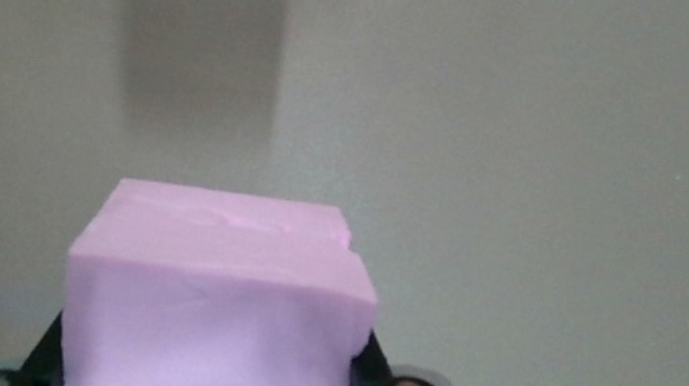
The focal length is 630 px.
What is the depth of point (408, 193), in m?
0.293
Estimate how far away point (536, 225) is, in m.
0.296
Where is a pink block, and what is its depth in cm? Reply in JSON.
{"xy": [220, 308], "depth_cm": 12.4}
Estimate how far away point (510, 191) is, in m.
0.293
